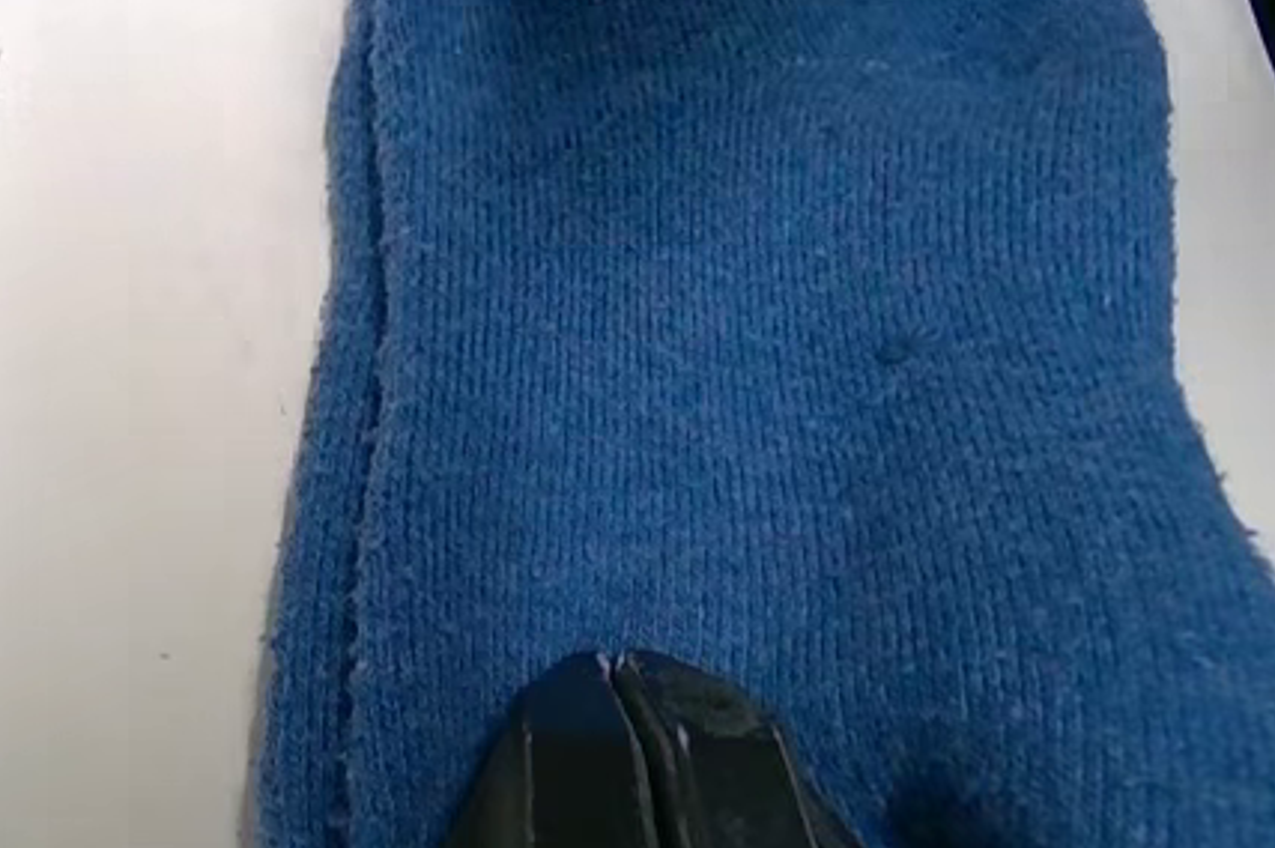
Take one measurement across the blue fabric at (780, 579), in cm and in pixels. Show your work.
Real size ≈ 8.0 cm
Edges: (282, 579), (1273, 579)
Apparent size = 1273 − 282 = 991 px
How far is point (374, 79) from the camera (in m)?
0.12
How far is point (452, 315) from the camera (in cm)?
10.7
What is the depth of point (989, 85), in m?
0.12
